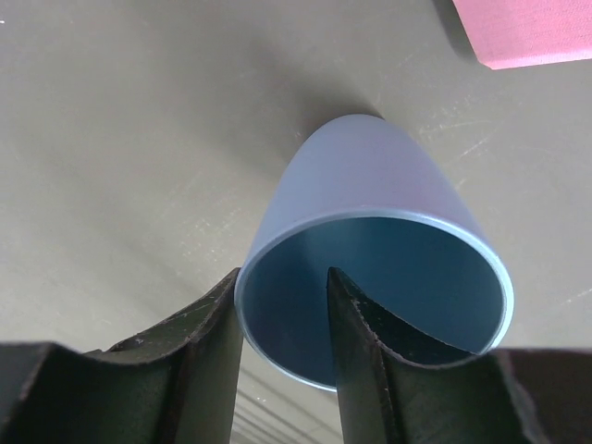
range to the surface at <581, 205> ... 19.9 centimetres
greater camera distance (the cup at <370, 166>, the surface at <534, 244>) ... the surface at <534, 244>
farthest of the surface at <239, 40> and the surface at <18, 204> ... the surface at <18, 204>
